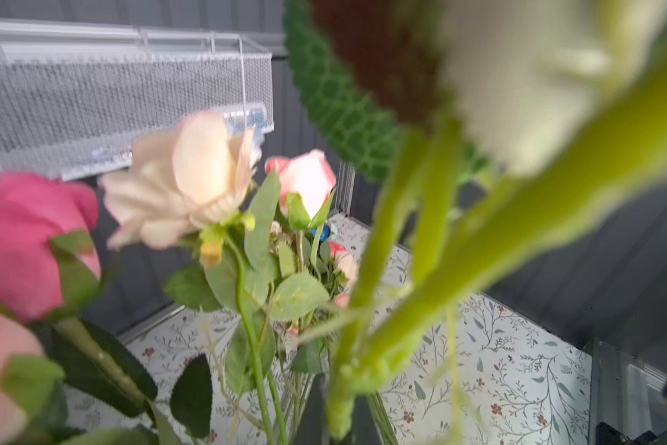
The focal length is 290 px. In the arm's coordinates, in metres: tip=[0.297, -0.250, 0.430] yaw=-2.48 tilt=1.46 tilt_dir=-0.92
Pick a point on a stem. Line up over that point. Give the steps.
Stem: pixel (235, 247)
Spot straight below the gripper: (332, 391)
Offset right in the image: about -0.055 m
Offset up in the image: about 0.084 m
Image right, in the arm's axes = (cos(yaw), sin(yaw)) = (cos(-2.48), sin(-2.48)) = (-0.789, -0.614)
Image up, in the arm's axes = (-sin(yaw), cos(yaw)) = (0.614, -0.789)
Move = offset right * image right + offset up * image up = -0.055 * (-0.789, -0.614) + 0.084 * (0.614, -0.789) = (0.095, -0.033) m
Target = tip + move = (0.297, -0.250) + (0.095, -0.033) = (0.392, -0.283) m
Distance to move = sqrt(0.095^2 + (-0.033)^2) = 0.101 m
Lined up before the move (within 0.02 m)? 0.101 >= 0.02, so no
